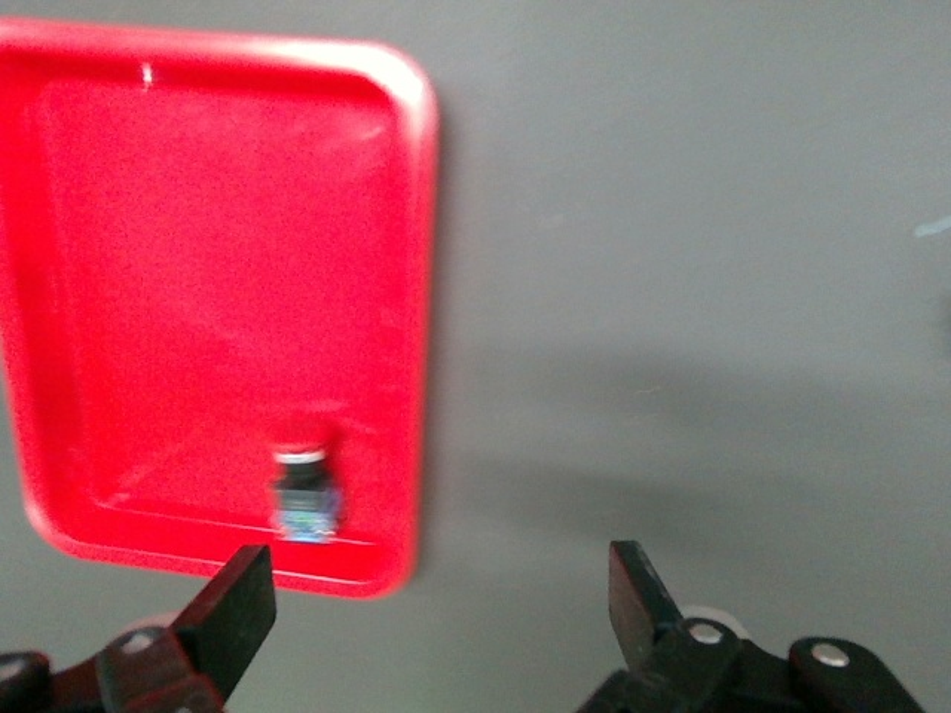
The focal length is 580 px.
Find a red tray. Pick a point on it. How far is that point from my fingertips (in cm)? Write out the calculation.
Where the fingertips would meet: pixel (444, 580), depth ≈ 16.4 cm
Red tray: pixel (216, 196), depth ≈ 34.1 cm
Ahead = object depth - fingertip depth = 34.1 - 16.4 = 17.7 cm
Right of the fingertips ≈ -14.7 cm
Down from the fingertips ≈ -16.1 cm
Straight-line distance = √(ahead² + right² + down²) = √(17.7² + (-14.7)² + (-16.1)²) = 28.1 cm
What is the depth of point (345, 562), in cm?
38.6
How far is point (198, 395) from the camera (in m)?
0.38
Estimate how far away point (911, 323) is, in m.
0.32
